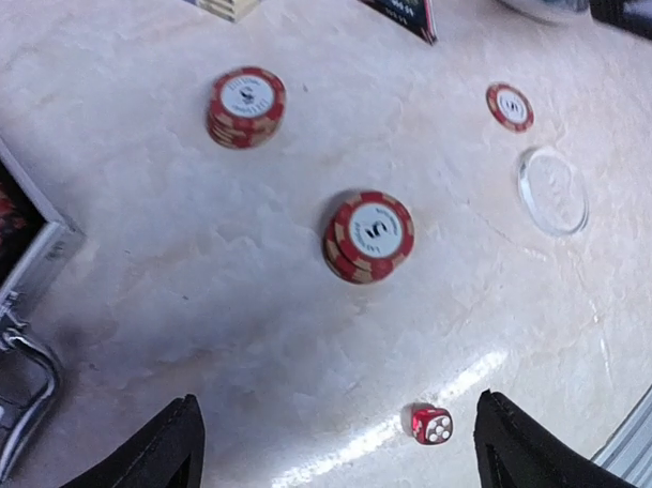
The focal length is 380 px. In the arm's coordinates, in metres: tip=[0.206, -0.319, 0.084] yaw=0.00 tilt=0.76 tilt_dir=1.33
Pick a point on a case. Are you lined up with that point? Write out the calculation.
Case: at (27, 264)
Spot straight below the gripper: (300, 385)
Error right in the picture ≈ -0.124 m
Error up in the picture ≈ 0.047 m
Picture right, in the arm's axes = (cos(yaw), sin(yaw)) = (cos(0.00), sin(0.00)) = (1.000, 0.000)
Picture up, in the arm's axes = (-sin(yaw), cos(yaw)) = (0.000, 1.000)
Move = error right · picture right + error up · picture up = -0.124 · (1.000, 0.000) + 0.047 · (0.000, 1.000) = (-0.124, 0.047) m
Target = tip + move = (0.206, -0.319) + (-0.124, 0.047) = (0.082, -0.272) m
Distance to move = √((-0.124)² + 0.047²) = 0.133 m
Lined up (within 0.02 m)? 0.133 ≥ 0.02, so no
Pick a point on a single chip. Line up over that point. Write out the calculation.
Single chip: at (509, 107)
Spot straight below the gripper: (300, 385)
Error right in the picture ≈ 0.144 m
Error up in the picture ≈ 0.170 m
Picture right, in the arm's axes = (cos(yaw), sin(yaw)) = (cos(0.00), sin(0.00)) = (1.000, 0.000)
Picture up, in the arm's axes = (-sin(yaw), cos(yaw)) = (0.000, 1.000)
Move = error right · picture right + error up · picture up = 0.144 · (1.000, 0.000) + 0.170 · (0.000, 1.000) = (0.144, 0.170) m
Target = tip + move = (0.206, -0.319) + (0.144, 0.170) = (0.350, -0.149) m
Distance to move = √(0.144² + 0.170²) = 0.223 m
Lined up before moving (within 0.02 m)? 0.223 ≥ 0.02, so no
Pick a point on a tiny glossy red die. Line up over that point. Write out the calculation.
Tiny glossy red die: at (430, 424)
Spot straight below the gripper: (300, 385)
Error right in the picture ≈ 0.058 m
Error up in the picture ≈ -0.021 m
Picture right, in the arm's axes = (cos(yaw), sin(yaw)) = (cos(0.00), sin(0.00)) = (1.000, 0.000)
Picture up, in the arm's axes = (-sin(yaw), cos(yaw)) = (0.000, 1.000)
Move = error right · picture right + error up · picture up = 0.058 · (1.000, 0.000) + (-0.021) · (0.000, 1.000) = (0.058, -0.021) m
Target = tip + move = (0.206, -0.319) + (0.058, -0.021) = (0.264, -0.340) m
Distance to move = √(0.058² + (-0.021)²) = 0.062 m
Lined up before moving (within 0.02 m)? 0.062 ≥ 0.02, so no
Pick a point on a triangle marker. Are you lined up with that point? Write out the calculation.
Triangle marker: at (398, 8)
Spot straight below the gripper: (300, 385)
Error right in the picture ≈ 0.066 m
Error up in the picture ≈ 0.240 m
Picture right, in the arm's axes = (cos(yaw), sin(yaw)) = (cos(0.00), sin(0.00)) = (1.000, 0.000)
Picture up, in the arm's axes = (-sin(yaw), cos(yaw)) = (0.000, 1.000)
Move = error right · picture right + error up · picture up = 0.066 · (1.000, 0.000) + 0.240 · (0.000, 1.000) = (0.066, 0.240) m
Target = tip + move = (0.206, -0.319) + (0.066, 0.240) = (0.272, -0.079) m
Distance to move = √(0.066² + 0.240²) = 0.249 m
Lined up (within 0.02 m)? 0.249 ≥ 0.02, so no
